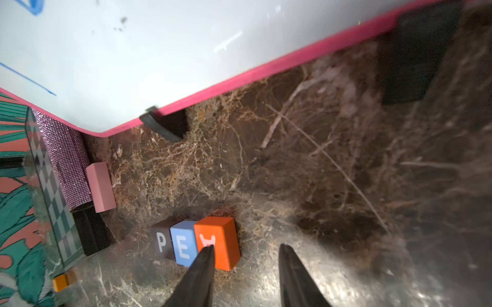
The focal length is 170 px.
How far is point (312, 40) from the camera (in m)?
0.068
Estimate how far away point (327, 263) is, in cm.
10.0
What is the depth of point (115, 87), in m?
0.110
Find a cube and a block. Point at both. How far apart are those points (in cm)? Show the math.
Cube: pixel (161, 228), depth ≈ 15.8 cm
Block: pixel (214, 229), depth ≈ 12.2 cm
Gap in the image plane ≈ 5.6 cm
Depth gap = 15.8 − 12.2 = 3.6 cm
Straight-line distance = √(gap in the image plane² + depth gap²) = √(5.6² + 3.6²) = 6.7 cm
